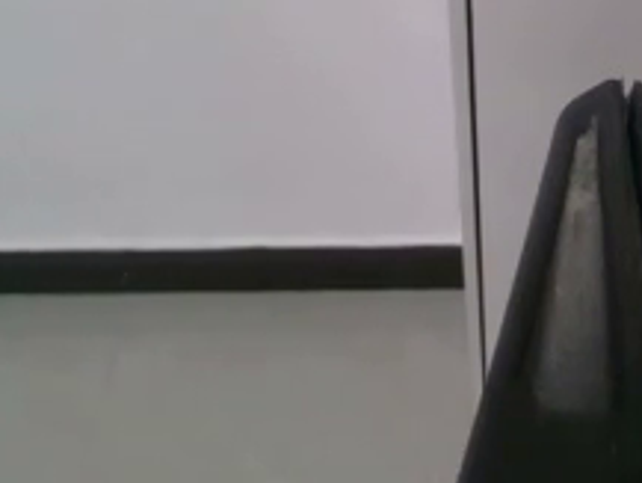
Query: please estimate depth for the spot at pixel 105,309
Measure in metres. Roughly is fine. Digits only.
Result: 1.33
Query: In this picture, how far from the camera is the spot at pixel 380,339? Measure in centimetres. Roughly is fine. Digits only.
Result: 124
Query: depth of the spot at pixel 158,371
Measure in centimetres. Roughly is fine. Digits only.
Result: 126
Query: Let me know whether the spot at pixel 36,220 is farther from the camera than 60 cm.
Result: yes
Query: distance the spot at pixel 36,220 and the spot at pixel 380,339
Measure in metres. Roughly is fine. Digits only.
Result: 0.43
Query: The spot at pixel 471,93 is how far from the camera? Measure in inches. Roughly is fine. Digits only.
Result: 24
